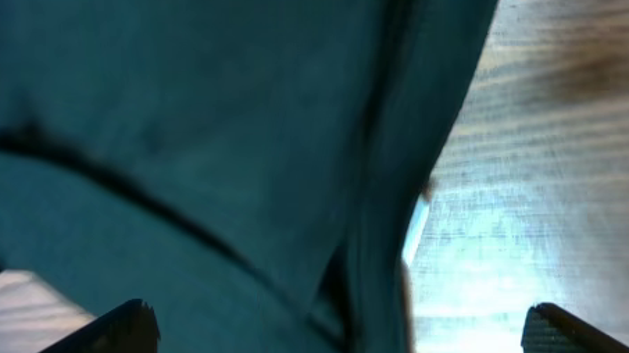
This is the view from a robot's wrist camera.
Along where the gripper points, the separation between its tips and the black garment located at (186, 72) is 0.090 m.
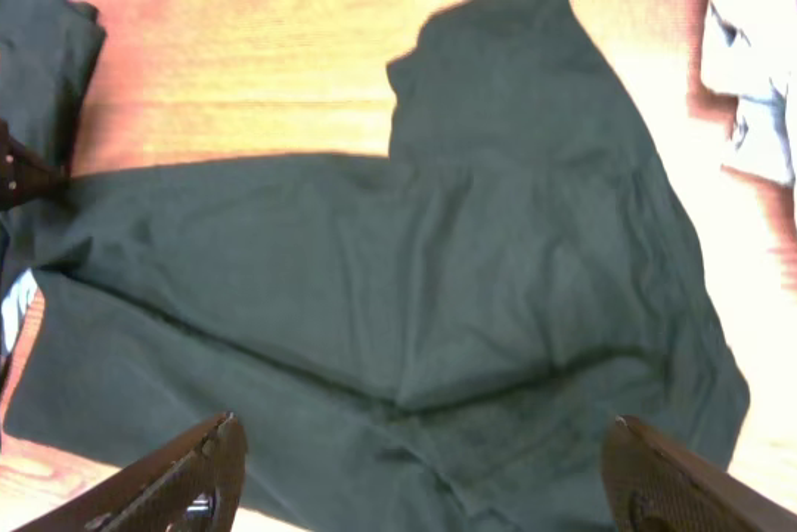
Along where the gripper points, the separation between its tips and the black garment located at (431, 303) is 0.247 m.
